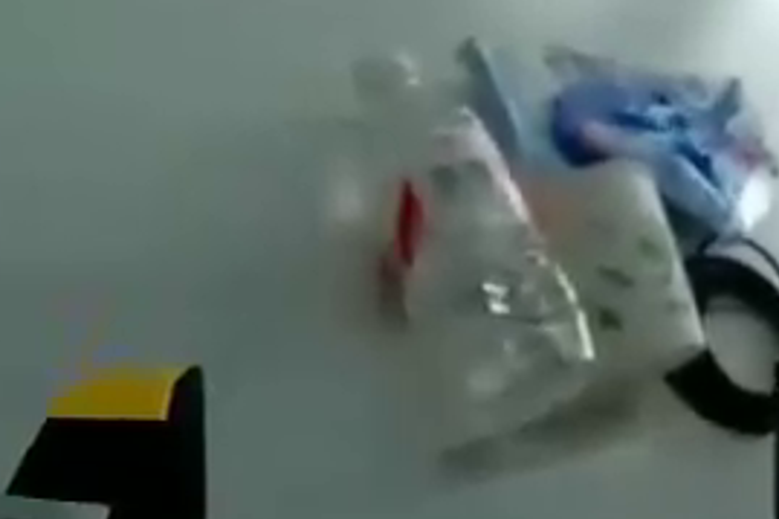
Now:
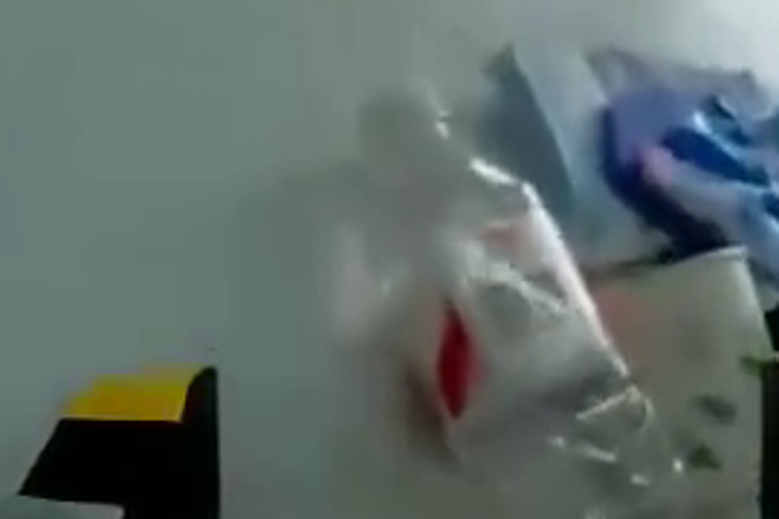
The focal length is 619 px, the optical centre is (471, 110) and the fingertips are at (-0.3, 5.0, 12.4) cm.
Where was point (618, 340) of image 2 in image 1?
[540, 226]
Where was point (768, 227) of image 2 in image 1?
[692, 178]
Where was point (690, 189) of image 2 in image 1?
[623, 147]
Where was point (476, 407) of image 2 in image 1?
[432, 289]
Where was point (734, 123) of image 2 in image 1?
[673, 109]
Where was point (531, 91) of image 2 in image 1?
[491, 70]
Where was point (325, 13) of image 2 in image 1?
[334, 15]
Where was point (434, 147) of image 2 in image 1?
[404, 93]
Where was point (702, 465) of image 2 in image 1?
[608, 326]
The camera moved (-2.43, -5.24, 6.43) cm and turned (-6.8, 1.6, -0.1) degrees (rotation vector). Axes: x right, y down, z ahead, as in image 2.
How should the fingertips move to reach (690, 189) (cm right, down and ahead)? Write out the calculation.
Match in image 1: (623, 147)
Lens distortion: small
With the camera's turn undone = (623, 147) rotated by (6.8, -1.6, 0.1) degrees = (605, 74)
Shift in y = 74 - 189 = -115 px
Pixels from centre = 74 - 110 = -36 px
Depth = (focal length * move down - pixels from centre * move ahead) / shift = (619 * (-5.24) - (-36) * 6.43) / (-115) = (-3243.56 - (-231.48)) / (-115) = -3012.08 / (-115) = 26.2 cm
Right of the camera ~ 9.8 cm
Down from the camera ~ 3.5 cm
From the fingertips = (right, down, depth) - fingertips = (9.8, 3.5, 26.2) - (-0.3, 5.0, 12.4) = (10.1, -1.5, 13.8) cm
If I closed now, would that point be between the fingertips? no
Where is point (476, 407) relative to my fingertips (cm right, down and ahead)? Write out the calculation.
Match in image 1: (432, 289)
Lens distortion: too large to triangulate
Depth by eye ~ 15.0 cm
Right of the camera ~ 0.1 cm
Down from the camera ~ 7.8 cm
From the fingertips = (right, down, depth) - fingertips = (0.1, 7.8, 15.0) - (-0.3, 5.0, 12.4) = (0.4, 2.8, 2.6) cm
If I closed now, would that point be between the fingertips? no
